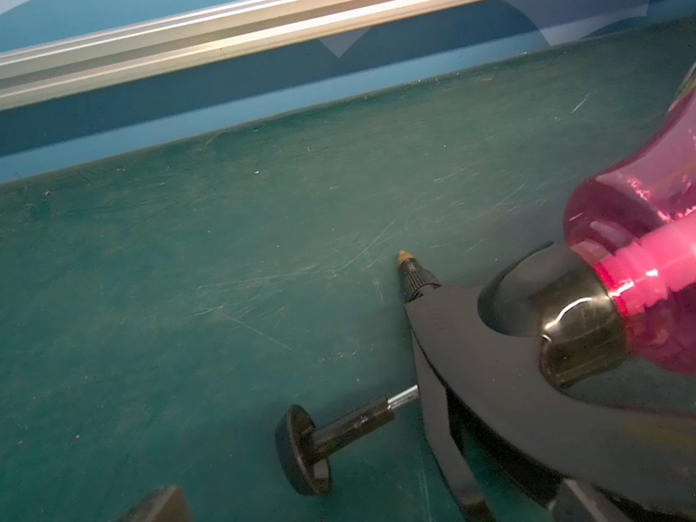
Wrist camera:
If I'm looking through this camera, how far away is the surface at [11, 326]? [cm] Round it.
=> Approximately 24 cm.
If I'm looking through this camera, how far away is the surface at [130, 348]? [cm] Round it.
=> Approximately 21 cm.
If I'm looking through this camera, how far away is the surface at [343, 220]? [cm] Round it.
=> Approximately 25 cm.
